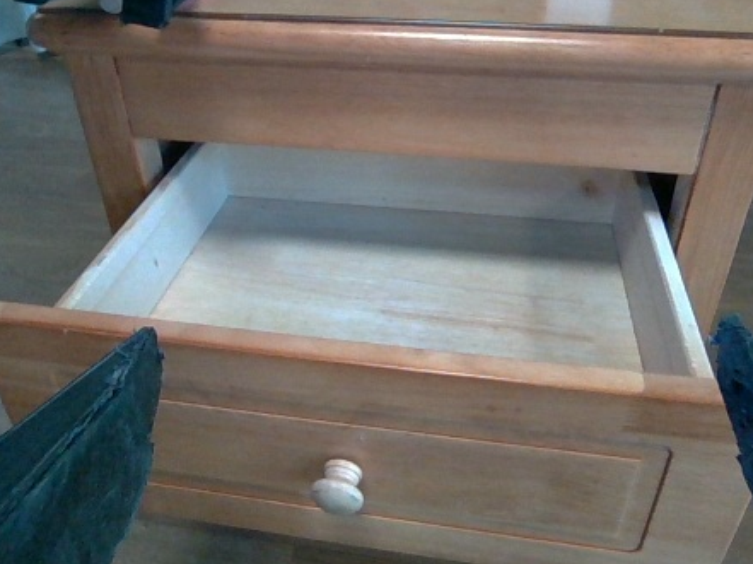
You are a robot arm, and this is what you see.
Prompt: Which direction along each gripper axis, and how far, to get the fingertips on the drawer knob at column 338, row 496?
Response: 24 millimeters to the left; 209 millimeters down; 125 millimeters forward.

